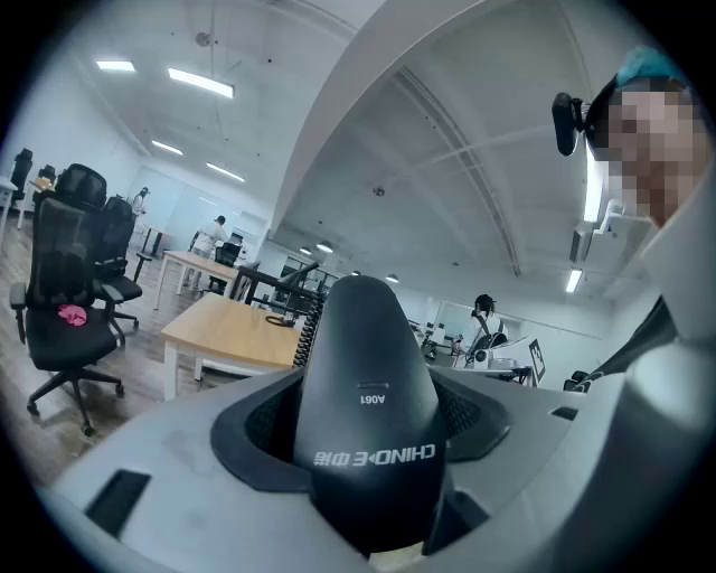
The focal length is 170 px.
Say the depth of the spot at pixel column 408, row 188. Roughly is fine. Don't use digits.
Two hundred ninety-one centimetres.
Next: the spot at pixel column 378, row 166 or the spot at pixel column 292, row 350, which is closer to the camera?
The spot at pixel column 292, row 350.
Given the spot at pixel column 499, row 278 and the spot at pixel column 262, row 148, return the one farther from the camera.
The spot at pixel column 499, row 278.
whats closer to the camera the spot at pixel column 324, row 246 or the spot at pixel column 340, row 170
The spot at pixel column 340, row 170.
Quick check: how far is the spot at pixel column 292, row 350 from the spot at pixel column 262, row 148? Roughly is fine. Don't use digits.
Four hundred eighty-one centimetres.
Work out how far the spot at pixel column 408, row 188 is from the spot at pixel column 324, row 246. Roughly is fine. Don't use digits.
Three hundred four centimetres.
